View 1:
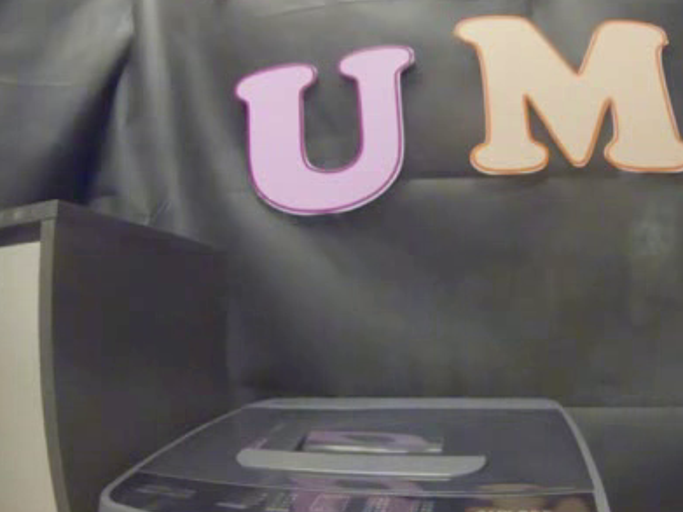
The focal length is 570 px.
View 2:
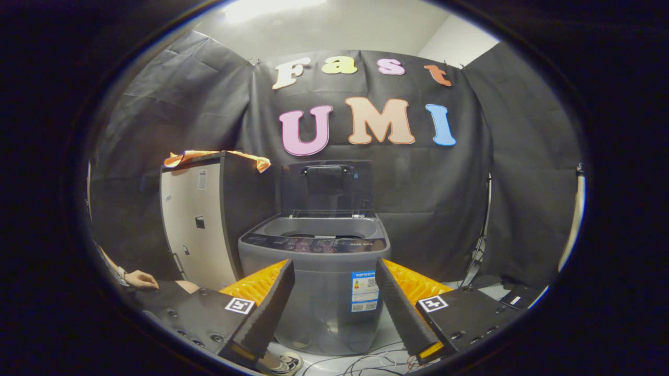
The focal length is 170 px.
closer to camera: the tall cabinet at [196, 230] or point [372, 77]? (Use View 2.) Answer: the tall cabinet at [196, 230]
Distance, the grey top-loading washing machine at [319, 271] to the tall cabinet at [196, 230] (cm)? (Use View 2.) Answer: 37cm
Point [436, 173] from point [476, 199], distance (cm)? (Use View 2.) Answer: 33cm
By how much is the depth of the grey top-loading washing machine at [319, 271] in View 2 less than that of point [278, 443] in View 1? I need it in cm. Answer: 17cm
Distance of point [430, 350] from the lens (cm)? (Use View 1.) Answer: 75cm
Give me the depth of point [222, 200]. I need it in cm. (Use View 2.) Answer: 34cm
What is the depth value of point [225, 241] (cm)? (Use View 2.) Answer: 35cm
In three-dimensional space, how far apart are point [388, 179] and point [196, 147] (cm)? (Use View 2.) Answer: 93cm
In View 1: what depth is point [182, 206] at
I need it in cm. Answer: 89cm
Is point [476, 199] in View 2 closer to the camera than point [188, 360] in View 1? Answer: no
